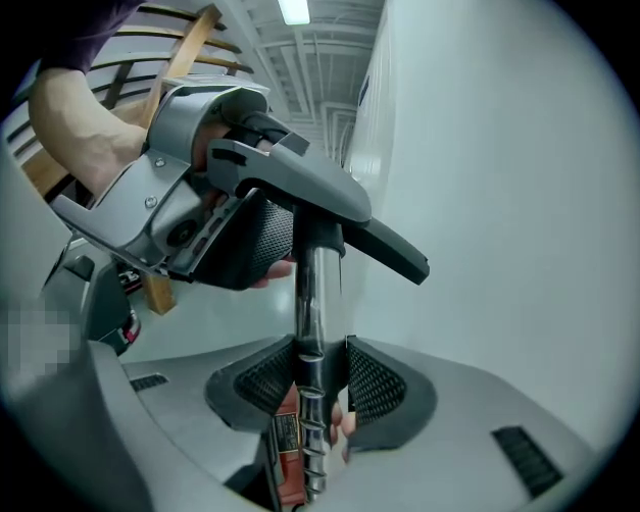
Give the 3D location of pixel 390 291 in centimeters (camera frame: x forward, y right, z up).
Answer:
(33.3, 16.3, -8.2)

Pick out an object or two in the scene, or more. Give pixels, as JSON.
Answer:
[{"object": "wand", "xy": [307, 301]}]

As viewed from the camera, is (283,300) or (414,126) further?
(283,300)

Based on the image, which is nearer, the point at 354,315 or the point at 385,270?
the point at 385,270

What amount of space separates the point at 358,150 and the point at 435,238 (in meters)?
1.137

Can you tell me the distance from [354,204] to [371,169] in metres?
0.678

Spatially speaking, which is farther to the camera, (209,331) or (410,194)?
(209,331)

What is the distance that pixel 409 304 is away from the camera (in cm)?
24.7

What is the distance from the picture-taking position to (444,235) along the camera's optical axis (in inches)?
7.31

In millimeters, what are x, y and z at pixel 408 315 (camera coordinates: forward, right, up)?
(242, 159, -107)

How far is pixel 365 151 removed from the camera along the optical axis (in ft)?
2.532

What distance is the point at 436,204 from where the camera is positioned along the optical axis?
0.208 m

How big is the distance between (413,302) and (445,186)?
0.653 feet

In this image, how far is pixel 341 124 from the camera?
2.030 m

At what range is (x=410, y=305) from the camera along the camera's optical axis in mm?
243

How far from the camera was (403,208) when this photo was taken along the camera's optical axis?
323 millimetres

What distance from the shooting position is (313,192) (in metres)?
0.102

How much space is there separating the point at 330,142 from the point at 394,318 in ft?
11.470
